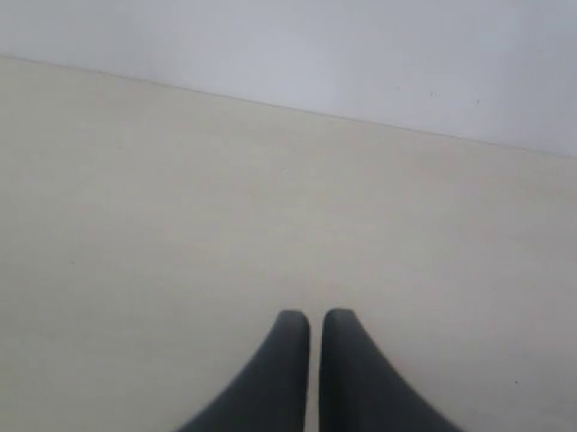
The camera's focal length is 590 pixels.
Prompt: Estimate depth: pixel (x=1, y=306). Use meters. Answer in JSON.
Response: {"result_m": 0.382}

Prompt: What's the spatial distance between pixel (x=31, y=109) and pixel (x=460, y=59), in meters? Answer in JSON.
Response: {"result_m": 0.452}

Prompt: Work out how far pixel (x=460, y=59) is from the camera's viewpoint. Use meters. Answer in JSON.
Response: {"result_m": 0.634}

